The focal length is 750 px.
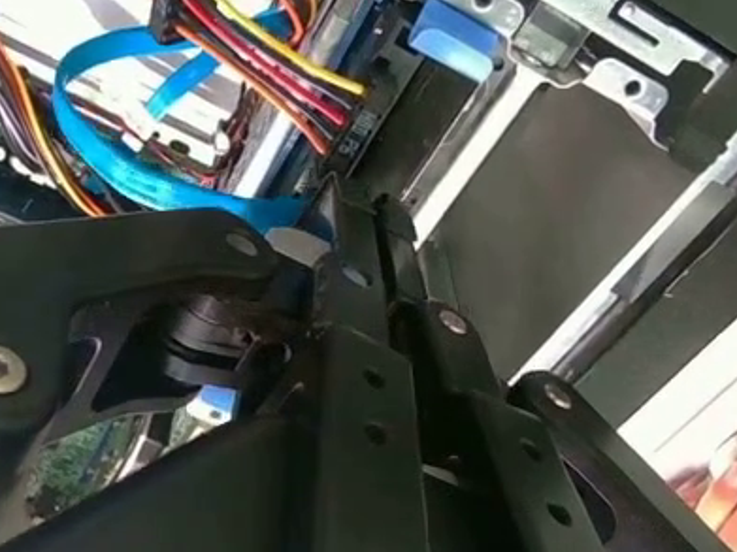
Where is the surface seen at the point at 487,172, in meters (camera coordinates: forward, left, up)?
(0.315, -0.049, 0.043)

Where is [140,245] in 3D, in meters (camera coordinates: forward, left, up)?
(0.101, 0.032, 0.004)

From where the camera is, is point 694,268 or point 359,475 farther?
point 694,268

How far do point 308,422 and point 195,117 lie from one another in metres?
0.249

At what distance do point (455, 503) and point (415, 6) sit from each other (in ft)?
0.324

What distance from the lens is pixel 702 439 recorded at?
0.438 m

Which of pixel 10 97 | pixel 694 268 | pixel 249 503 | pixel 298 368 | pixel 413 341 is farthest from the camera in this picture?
pixel 10 97

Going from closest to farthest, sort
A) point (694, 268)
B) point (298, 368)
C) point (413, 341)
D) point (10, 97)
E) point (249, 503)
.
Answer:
point (249, 503), point (298, 368), point (413, 341), point (694, 268), point (10, 97)

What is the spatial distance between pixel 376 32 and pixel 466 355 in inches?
2.81

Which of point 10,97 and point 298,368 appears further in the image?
point 10,97

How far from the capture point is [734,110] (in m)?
0.145

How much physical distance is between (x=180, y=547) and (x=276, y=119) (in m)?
0.115

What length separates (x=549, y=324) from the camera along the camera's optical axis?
18.3cm

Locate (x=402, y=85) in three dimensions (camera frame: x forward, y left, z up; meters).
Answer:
(0.156, -0.007, 0.040)

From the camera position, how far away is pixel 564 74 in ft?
0.502

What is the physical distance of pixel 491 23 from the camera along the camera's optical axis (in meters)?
0.144

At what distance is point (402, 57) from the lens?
0.501 ft

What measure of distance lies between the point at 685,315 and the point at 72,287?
128 millimetres

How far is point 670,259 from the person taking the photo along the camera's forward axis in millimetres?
161

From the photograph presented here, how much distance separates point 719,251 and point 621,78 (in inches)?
1.58

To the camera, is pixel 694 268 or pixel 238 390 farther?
pixel 694 268

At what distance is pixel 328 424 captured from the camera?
83 millimetres

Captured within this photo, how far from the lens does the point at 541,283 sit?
21.1cm
